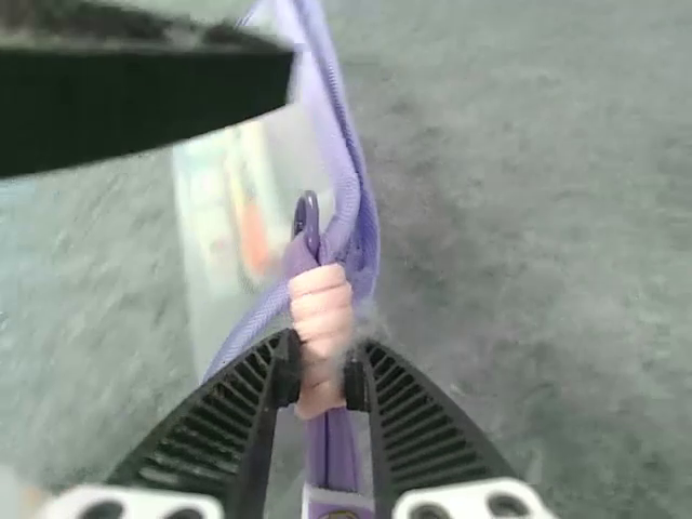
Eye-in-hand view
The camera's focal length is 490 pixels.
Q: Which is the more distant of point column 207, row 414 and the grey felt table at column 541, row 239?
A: the grey felt table at column 541, row 239
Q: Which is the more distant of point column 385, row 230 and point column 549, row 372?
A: point column 385, row 230
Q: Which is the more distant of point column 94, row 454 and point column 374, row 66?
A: point column 374, row 66
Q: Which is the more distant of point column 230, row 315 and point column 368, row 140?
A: point column 368, row 140
